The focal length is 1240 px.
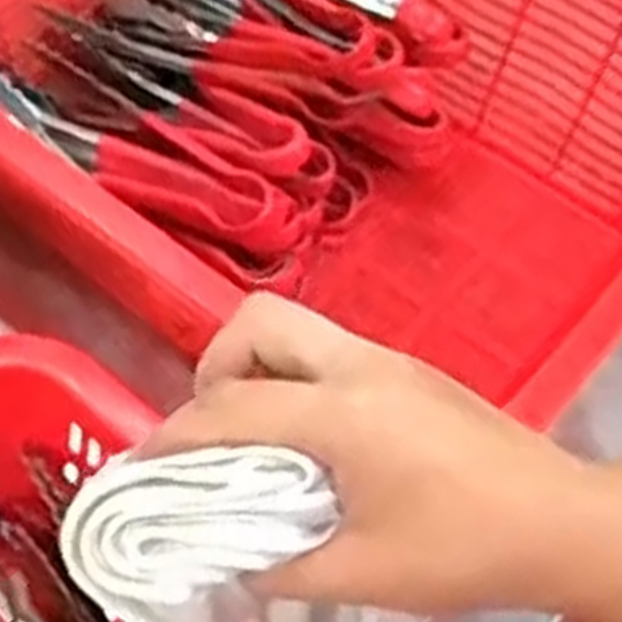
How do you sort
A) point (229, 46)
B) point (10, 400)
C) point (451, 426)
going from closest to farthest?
point (451, 426)
point (10, 400)
point (229, 46)

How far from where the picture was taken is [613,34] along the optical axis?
0.777 metres

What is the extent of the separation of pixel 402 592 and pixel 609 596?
6.4 centimetres

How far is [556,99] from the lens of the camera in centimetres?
82.5

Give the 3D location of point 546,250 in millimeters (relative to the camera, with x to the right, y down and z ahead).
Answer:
(158, -41, 849)

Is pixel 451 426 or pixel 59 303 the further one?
pixel 59 303

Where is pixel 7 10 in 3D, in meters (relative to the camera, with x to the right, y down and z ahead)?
(-0.204, -0.203, 0.820)

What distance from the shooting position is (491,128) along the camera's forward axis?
863 millimetres

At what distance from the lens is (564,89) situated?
81.7 cm

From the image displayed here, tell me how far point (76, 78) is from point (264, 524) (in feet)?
1.562

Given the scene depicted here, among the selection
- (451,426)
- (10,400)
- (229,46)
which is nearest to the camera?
(451,426)

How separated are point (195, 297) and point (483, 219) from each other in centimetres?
27.6

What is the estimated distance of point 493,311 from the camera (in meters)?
0.821

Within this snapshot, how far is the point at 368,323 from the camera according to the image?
0.801 m

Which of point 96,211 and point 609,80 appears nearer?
point 96,211

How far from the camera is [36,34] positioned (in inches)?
32.55

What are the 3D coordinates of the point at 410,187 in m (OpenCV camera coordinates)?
(0.066, -0.083, 0.838)

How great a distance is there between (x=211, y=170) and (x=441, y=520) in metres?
0.380

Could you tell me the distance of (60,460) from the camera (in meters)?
0.642

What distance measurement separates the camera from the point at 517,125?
33.50 inches

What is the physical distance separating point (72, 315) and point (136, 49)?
17.9 centimetres

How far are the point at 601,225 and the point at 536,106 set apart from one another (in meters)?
0.093
